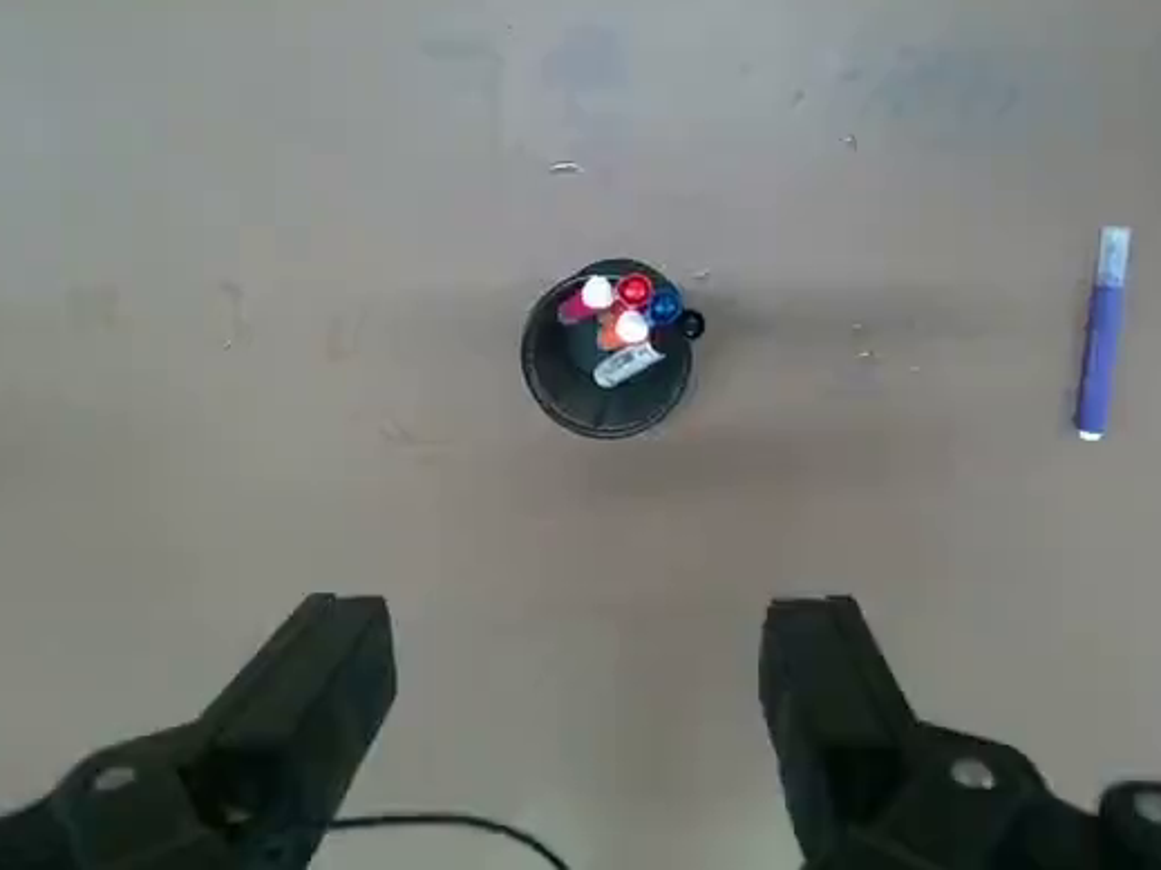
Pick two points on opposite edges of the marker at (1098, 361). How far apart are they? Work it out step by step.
Physical span ≈ 13.4 cm
Edge pixels: (1089, 440), (1115, 227)
Span in the image = √((1115 − 1089)² + (440 − 227)²) = 215 px
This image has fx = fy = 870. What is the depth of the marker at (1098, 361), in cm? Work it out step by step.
Depth = focal length × physical span ÷ span in the image = 870 × 13.4 ÷ 215 = 54.2 cm
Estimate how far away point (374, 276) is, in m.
0.550
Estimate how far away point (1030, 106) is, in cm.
50.9
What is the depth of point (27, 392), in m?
0.580
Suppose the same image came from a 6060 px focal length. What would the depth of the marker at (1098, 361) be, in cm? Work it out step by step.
Depth = focal length × physical span ÷ span in the image = 6060 × 13.4 ÷ 215 = 377.7 cm
